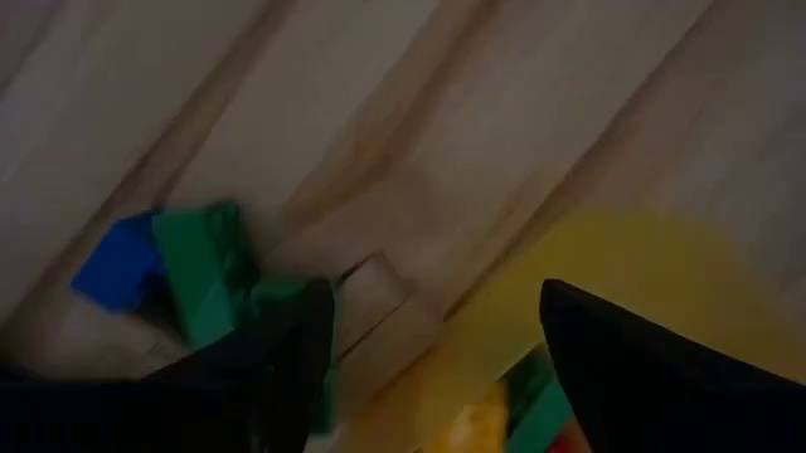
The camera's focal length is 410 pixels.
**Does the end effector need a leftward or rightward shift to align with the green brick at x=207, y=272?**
Left.

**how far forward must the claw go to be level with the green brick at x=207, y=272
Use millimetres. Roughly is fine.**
41 millimeters.

